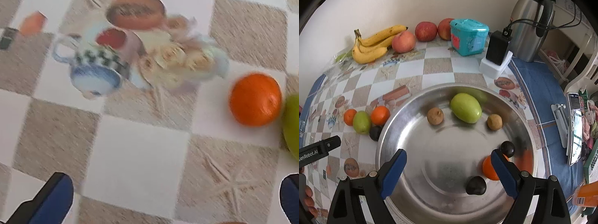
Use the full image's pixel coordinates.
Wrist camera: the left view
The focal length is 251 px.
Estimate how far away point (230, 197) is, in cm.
15.8
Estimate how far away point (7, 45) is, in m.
0.201
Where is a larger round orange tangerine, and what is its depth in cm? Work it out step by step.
Position in the image: (256, 100)
Opposite edges: (255, 72), (255, 127)
Size in the image = 127 - 72 = 55 px
Real size: about 3.5 cm
Distance from the camera = focal length * real size / size in the image = 251 * 3.5 / 55 = 16.0 cm
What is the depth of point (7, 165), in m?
0.166
